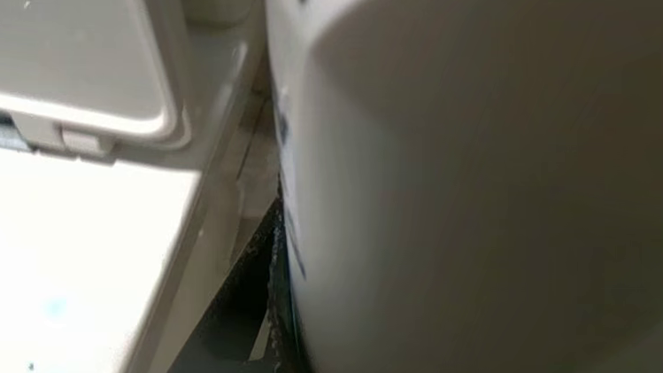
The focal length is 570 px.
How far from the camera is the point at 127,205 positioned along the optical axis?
0.329m

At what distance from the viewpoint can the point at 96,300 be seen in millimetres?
309

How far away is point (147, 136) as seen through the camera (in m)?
0.302

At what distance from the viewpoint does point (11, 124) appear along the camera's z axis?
0.323 metres

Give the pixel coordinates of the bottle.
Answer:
(564, 218)

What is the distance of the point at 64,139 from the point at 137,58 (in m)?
0.089

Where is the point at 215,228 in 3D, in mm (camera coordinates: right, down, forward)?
(-70, 26, 353)

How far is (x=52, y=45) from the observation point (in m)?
0.264

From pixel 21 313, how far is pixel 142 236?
7.1 centimetres

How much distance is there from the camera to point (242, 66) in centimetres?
37.3

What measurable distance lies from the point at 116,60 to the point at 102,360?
0.495ft

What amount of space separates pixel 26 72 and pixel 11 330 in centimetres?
13.1

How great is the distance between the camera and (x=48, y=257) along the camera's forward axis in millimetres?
316

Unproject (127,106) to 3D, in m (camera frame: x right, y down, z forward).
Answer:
(-0.099, -0.039, 0.290)

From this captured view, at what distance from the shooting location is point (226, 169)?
1.177 feet
